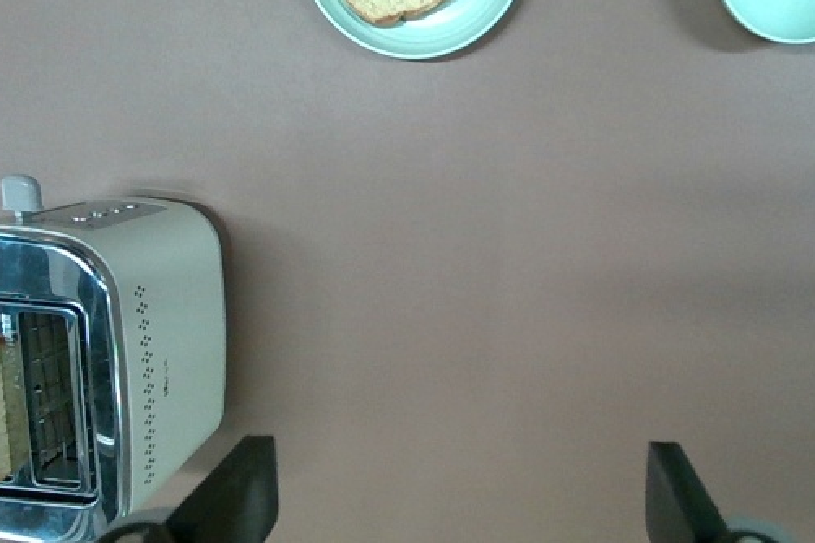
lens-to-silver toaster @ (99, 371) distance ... 45.5 centimeters.
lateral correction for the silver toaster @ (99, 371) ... Left.
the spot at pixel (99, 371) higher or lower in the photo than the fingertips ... Higher.
